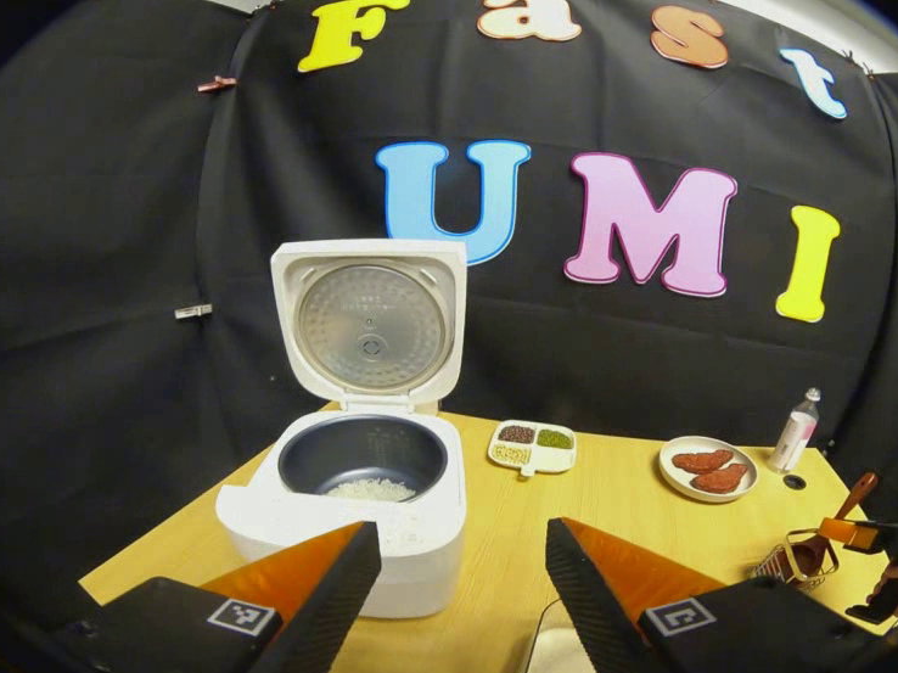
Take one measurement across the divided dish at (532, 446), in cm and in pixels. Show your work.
True span: about 16.5 cm
Opposite edges: (487, 445), (576, 455)
Apparent span = sqrt((576 - 487)^2 + (455 - 445)^2) = 90 px
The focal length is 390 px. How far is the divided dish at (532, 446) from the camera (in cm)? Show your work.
Distance from the camera = focal length * true span / apparent span = 390 * 16.5 / 90 = 71.5 cm
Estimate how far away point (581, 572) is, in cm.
9.9
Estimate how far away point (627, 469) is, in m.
0.621
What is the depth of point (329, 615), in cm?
8.3
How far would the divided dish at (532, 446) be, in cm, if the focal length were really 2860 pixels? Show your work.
Distance from the camera = focal length * true span / apparent span = 2860 * 16.5 / 90 = 524.3 cm
